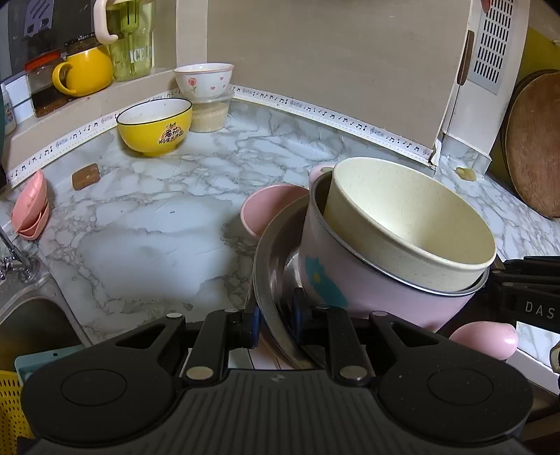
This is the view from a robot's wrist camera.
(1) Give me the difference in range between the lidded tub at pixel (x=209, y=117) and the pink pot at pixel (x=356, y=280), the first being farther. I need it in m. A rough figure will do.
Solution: approx. 0.33 m
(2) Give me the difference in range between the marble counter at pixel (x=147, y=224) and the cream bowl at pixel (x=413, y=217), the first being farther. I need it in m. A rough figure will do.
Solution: approx. 0.11 m
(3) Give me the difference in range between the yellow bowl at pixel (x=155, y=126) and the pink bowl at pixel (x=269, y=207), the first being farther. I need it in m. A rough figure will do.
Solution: approx. 0.09 m
